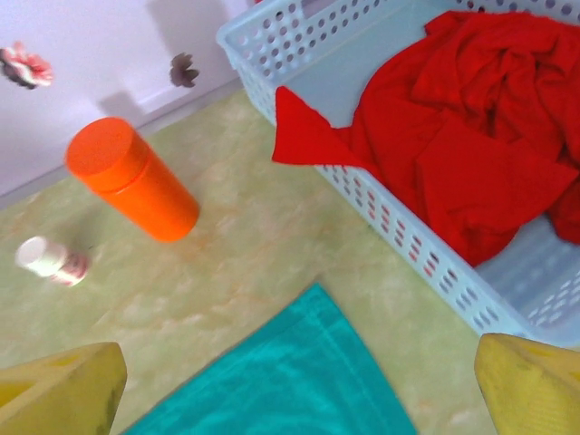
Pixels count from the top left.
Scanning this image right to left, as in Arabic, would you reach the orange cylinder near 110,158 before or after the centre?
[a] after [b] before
a

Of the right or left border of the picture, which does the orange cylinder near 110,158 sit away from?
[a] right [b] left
a

